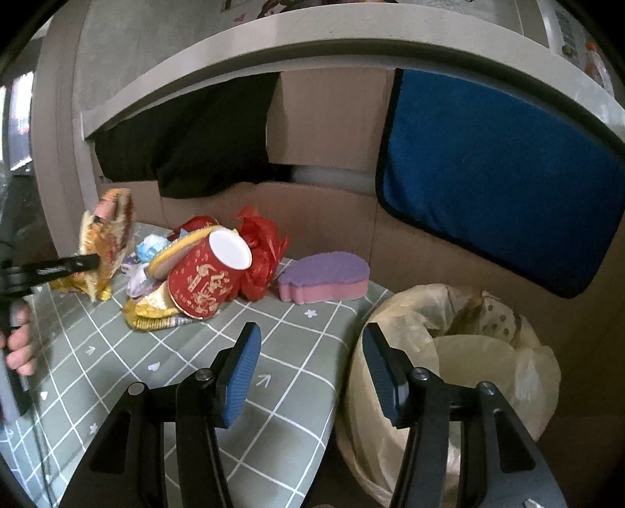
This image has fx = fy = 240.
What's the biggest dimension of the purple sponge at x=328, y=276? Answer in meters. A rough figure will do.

0.11 meters, roughly.

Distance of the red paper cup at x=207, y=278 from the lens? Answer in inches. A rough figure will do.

Depth: 8 inches.

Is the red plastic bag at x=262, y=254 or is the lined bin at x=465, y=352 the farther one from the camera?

The red plastic bag, by depth.

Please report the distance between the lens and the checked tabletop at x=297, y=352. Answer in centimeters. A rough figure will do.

It's about 21 centimeters away.

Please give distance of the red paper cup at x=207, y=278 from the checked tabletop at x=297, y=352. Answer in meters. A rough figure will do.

Around 0.11 meters.

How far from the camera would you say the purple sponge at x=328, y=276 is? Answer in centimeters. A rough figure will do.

It's about 27 centimeters away.

